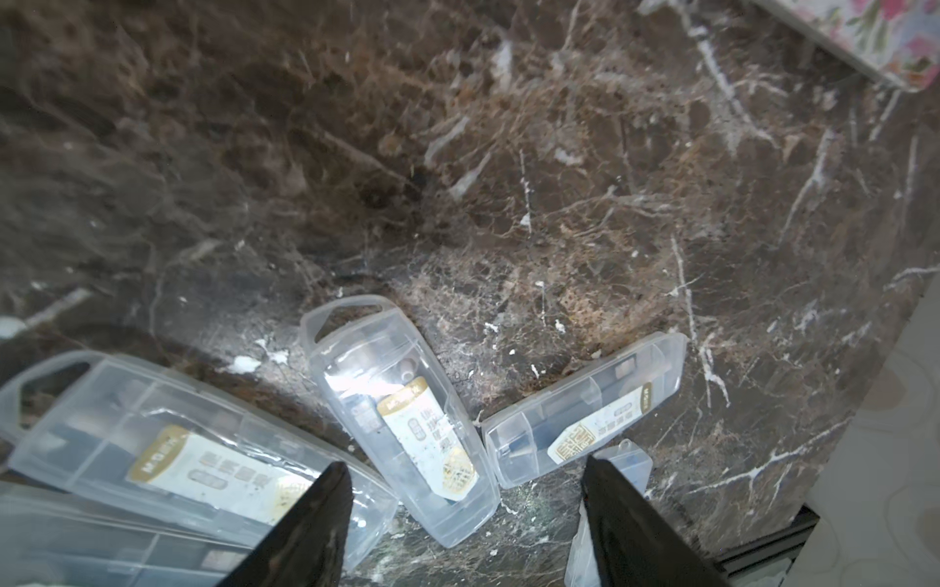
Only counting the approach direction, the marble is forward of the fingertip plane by 10.0 centimetres.
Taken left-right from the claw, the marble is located 5.6 centimetres right.
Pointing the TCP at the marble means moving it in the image up.
